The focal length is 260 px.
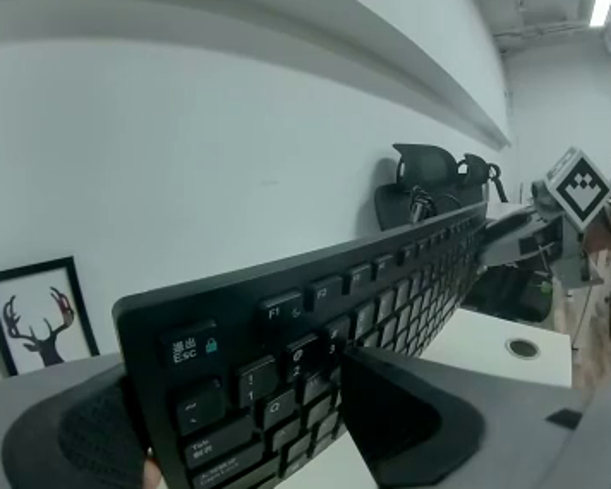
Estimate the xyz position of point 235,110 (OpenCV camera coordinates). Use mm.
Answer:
(-138, -281, 485)

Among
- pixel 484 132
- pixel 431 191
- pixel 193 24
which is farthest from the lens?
pixel 484 132

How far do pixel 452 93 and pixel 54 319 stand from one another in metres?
1.84

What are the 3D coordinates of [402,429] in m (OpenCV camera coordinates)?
(0.035, 0.062, 0.079)

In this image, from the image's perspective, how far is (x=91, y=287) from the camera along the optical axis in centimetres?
33.9

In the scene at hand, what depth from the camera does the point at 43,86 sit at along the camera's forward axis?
22.9 centimetres

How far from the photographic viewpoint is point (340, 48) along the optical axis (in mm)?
690

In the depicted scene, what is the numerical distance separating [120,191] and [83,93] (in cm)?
17.9

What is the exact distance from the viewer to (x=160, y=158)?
39.5 cm

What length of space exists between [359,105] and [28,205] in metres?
0.90

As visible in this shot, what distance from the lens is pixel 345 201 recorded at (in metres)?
0.79

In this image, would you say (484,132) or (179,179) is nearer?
(179,179)

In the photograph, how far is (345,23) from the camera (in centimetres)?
58.6

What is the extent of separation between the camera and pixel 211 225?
19.23 inches

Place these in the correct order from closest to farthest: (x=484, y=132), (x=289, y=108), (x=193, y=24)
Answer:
(x=193, y=24)
(x=289, y=108)
(x=484, y=132)

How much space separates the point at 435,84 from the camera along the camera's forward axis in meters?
1.13

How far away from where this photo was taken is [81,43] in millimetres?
251

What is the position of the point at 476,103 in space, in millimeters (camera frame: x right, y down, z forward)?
(1132, -864, 1434)

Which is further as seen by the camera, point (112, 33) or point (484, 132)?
point (484, 132)

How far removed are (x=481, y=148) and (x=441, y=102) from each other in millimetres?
1374

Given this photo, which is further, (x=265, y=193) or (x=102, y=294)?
(x=265, y=193)

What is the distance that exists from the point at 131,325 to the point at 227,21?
0.63 m

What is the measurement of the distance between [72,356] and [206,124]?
1.575ft
